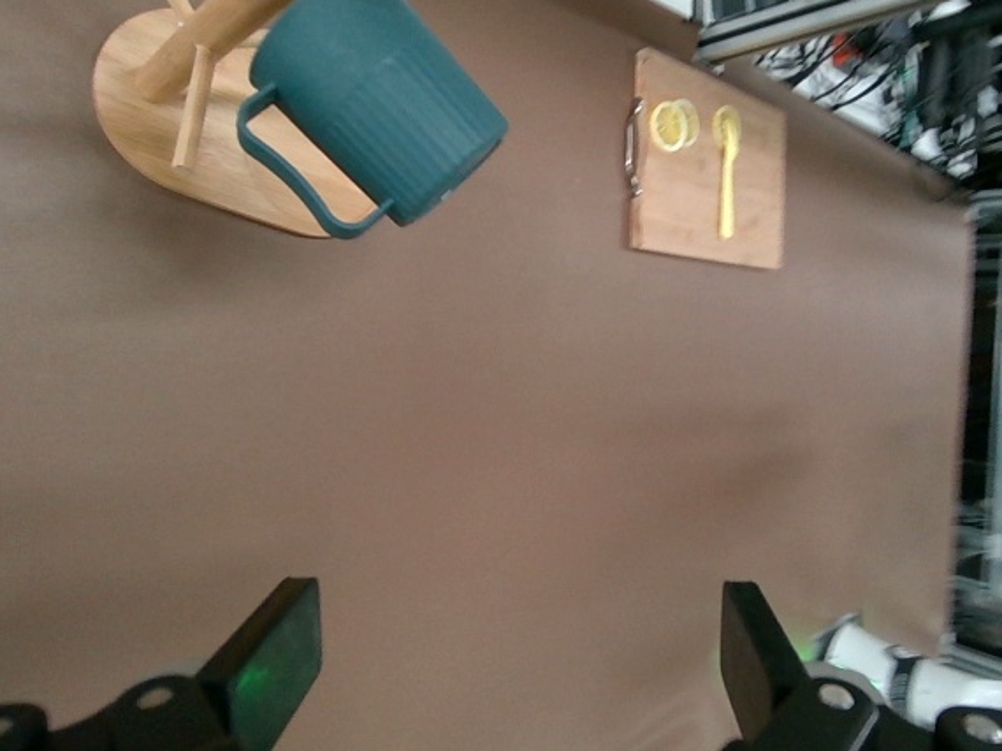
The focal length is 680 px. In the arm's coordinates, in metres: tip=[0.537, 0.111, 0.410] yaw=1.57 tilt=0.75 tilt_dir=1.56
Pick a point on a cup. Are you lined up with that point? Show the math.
Cup: pixel (348, 64)
Spot straight below the gripper: (143, 393)
Error right in the image ≈ 0.041 m
Error up in the image ≈ 0.169 m
Image right, in the arm's axes = (cos(yaw), sin(yaw)) = (cos(1.57), sin(1.57)) = (0.001, 1.000)
Image up, in the arm's axes = (-sin(yaw), cos(yaw)) = (-1.000, 0.001)
Move = error right × image right + error up × image up = 0.041 × (0.001, 1.000) + 0.169 × (-1.000, 0.001) = (-0.169, 0.041) m
Target = tip + move = (0.537, 0.111) + (-0.169, 0.041) = (0.368, 0.152) m
Distance to move = √((-0.169)² + 0.041²) = 0.174 m
Lined up (within 0.02 m)? 0.174 ≥ 0.02, so no
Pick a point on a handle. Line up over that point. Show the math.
Handle: pixel (264, 99)
Spot straight below the gripper: (143, 393)
Error right in the image ≈ 0.017 m
Error up in the image ≈ 0.158 m
Image right, in the arm's axes = (cos(yaw), sin(yaw)) = (cos(1.57), sin(1.57)) = (0.001, 1.000)
Image up, in the arm's axes = (-sin(yaw), cos(yaw)) = (-1.000, 0.001)
Move = error right × image right + error up × image up = 0.017 × (0.001, 1.000) + 0.158 × (-1.000, 0.001) = (-0.158, 0.017) m
Target = tip + move = (0.537, 0.111) + (-0.158, 0.017) = (0.379, 0.128) m
Distance to move = √((-0.158)² + 0.017²) = 0.159 m
Lined up already (within 0.02 m)? 0.159 ≥ 0.02, so no
